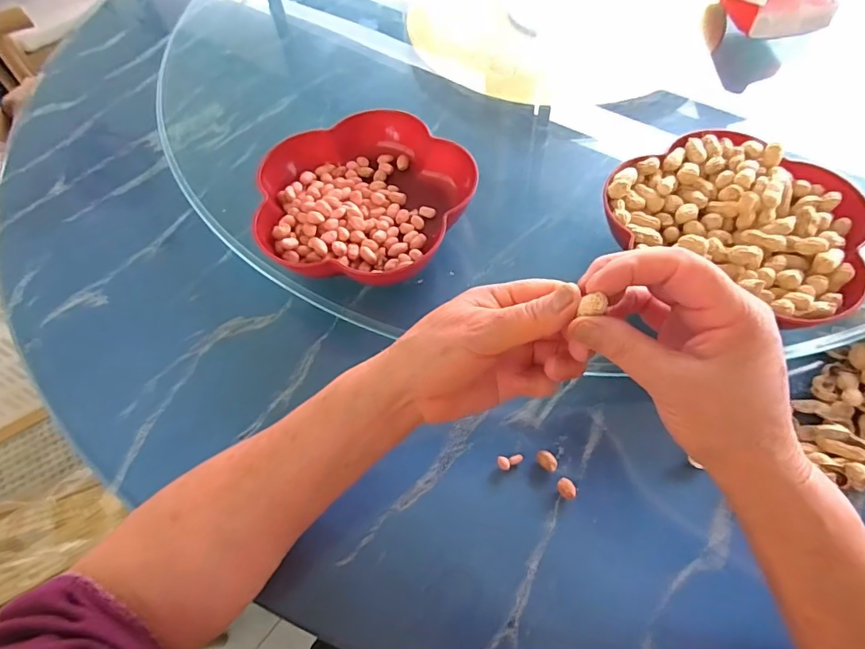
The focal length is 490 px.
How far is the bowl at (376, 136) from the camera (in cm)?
40.5
